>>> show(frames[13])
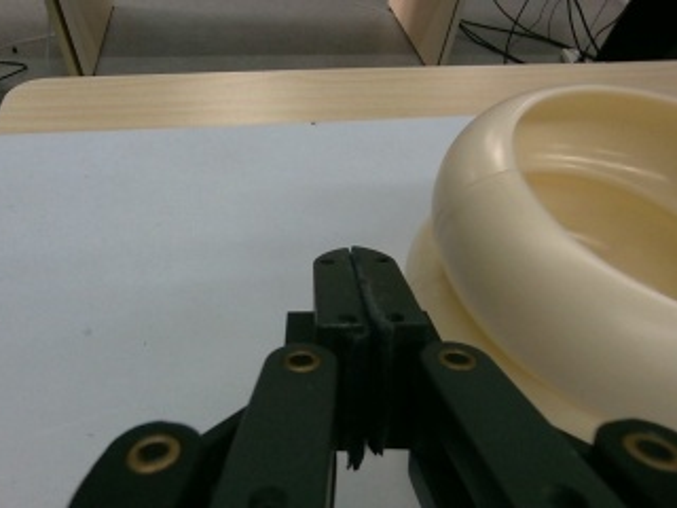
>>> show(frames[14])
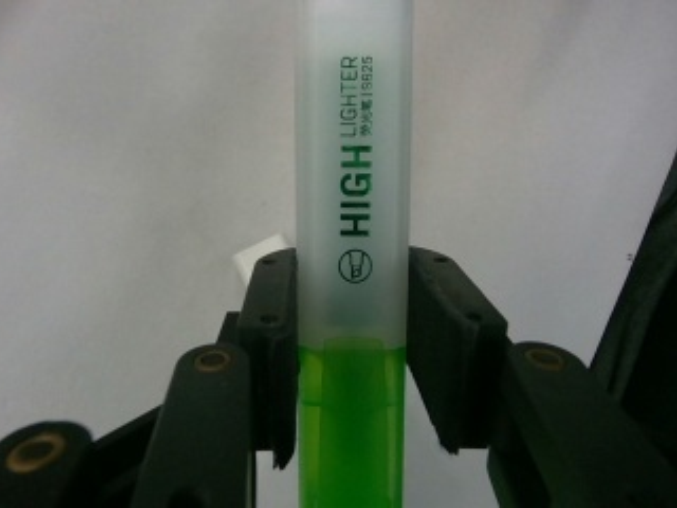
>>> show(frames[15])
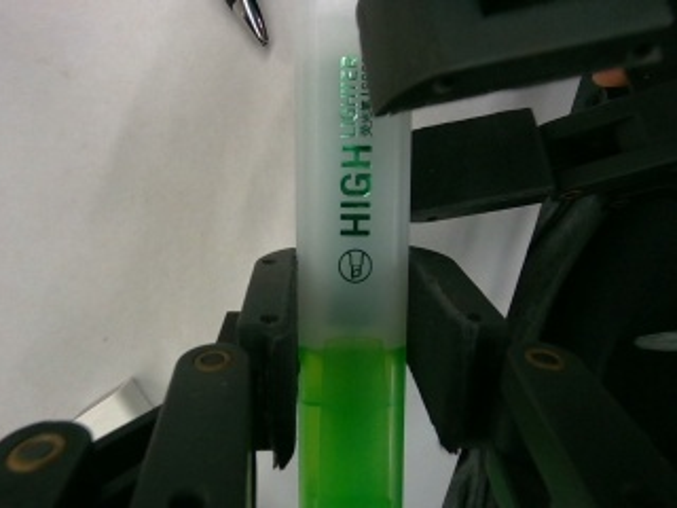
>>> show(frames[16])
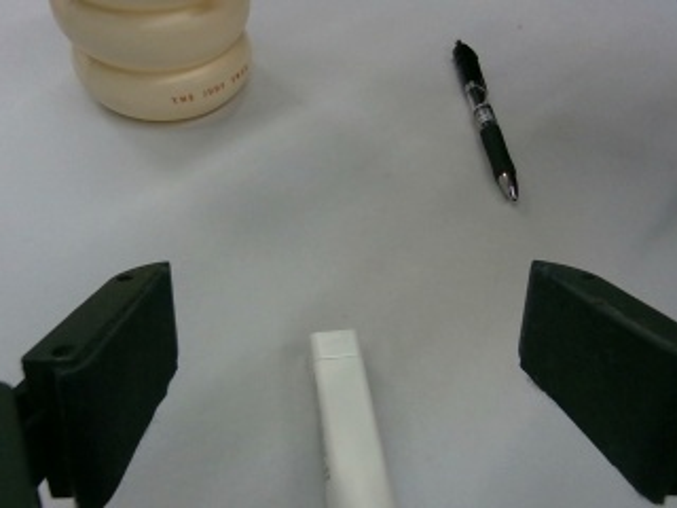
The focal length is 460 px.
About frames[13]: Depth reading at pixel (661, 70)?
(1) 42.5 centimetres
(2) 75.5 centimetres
1
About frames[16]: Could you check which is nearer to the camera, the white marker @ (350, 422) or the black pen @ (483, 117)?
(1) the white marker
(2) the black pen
1
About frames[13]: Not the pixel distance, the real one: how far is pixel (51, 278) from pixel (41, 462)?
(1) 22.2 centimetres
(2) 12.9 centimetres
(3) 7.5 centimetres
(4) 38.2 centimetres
3
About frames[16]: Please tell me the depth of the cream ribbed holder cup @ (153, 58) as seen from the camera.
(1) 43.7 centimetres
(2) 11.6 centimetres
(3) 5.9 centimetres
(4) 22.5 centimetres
4
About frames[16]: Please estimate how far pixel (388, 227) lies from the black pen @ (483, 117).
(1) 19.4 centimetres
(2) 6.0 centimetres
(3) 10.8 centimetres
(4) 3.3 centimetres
3
